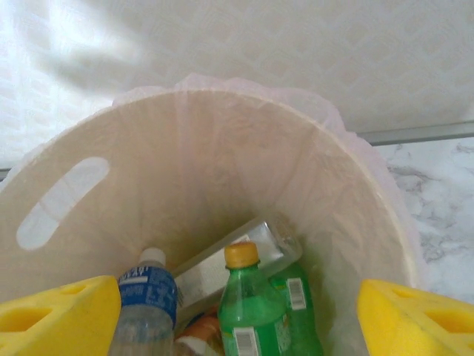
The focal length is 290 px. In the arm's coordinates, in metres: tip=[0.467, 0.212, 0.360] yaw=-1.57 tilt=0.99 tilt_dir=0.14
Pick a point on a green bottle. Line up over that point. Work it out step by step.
Green bottle: at (252, 308)
Where the gripper would land: (283, 332)
Offset right in the image: about -0.023 m
Offset up in the image: about 0.017 m
Image right, in the arm's axes = (cos(yaw), sin(yaw)) = (cos(-1.57), sin(-1.57)) = (0.001, -1.000)
Image up, in the arm's axes = (-sin(yaw), cos(yaw)) = (1.000, 0.001)
Move = offset right * image right + offset up * image up = -0.023 * (0.001, -1.000) + 0.017 * (1.000, 0.001) = (0.017, 0.023) m
Target = tip + move = (0.467, 0.212) + (0.017, 0.023) = (0.484, 0.235) m
Length of the move = sqrt(0.017^2 + 0.023^2) = 0.029 m
Lined up before moving (within 0.02 m)? 0.029 >= 0.02, so no
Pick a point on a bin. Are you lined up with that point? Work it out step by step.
Bin: at (172, 167)
Where the gripper would land: (283, 332)
Offset right in the image: about -0.088 m
Offset up in the image: about 0.132 m
Image right, in the arm's axes = (cos(yaw), sin(yaw)) = (cos(-1.57), sin(-1.57)) = (0.001, -1.000)
Image up, in the arm's axes = (-sin(yaw), cos(yaw)) = (1.000, 0.001)
Move = offset right * image right + offset up * image up = -0.088 * (0.001, -1.000) + 0.132 * (1.000, 0.001) = (0.132, 0.088) m
Target = tip + move = (0.467, 0.212) + (0.132, 0.088) = (0.599, 0.300) m
Length of the move = sqrt(0.132^2 + 0.088^2) = 0.159 m
Lined up (within 0.02 m)? 0.159 >= 0.02, so no
